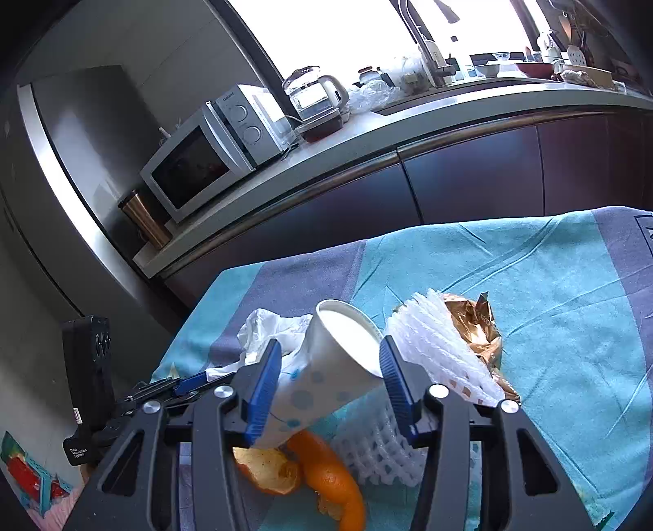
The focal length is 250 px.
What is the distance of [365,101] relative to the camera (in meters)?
0.675

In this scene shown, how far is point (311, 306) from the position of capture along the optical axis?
25.1 centimetres

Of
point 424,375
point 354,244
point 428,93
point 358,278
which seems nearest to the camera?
point 424,375

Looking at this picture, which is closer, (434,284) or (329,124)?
(434,284)

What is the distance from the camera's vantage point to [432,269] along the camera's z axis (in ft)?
0.668

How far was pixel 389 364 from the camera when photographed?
3.77 inches

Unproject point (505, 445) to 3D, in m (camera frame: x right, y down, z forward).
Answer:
(0.050, 0.046, 0.046)

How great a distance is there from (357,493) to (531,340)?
140mm

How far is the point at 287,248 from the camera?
552 millimetres

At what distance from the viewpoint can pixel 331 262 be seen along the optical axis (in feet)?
0.922

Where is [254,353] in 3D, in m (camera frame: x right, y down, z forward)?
(-0.062, 0.059, 0.198)

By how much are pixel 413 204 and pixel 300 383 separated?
17.80 inches

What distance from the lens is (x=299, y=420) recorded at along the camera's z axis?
11.0cm

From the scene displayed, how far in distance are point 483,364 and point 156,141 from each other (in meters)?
1.230

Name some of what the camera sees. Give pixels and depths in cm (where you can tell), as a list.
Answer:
- steel fridge (81, 163)
- gold foil wrapper (477, 326)
- microwave (212, 151): 56.1 cm

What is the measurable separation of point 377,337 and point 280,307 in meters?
0.163

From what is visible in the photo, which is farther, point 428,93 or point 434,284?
point 428,93

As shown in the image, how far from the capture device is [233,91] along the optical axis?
0.476 meters
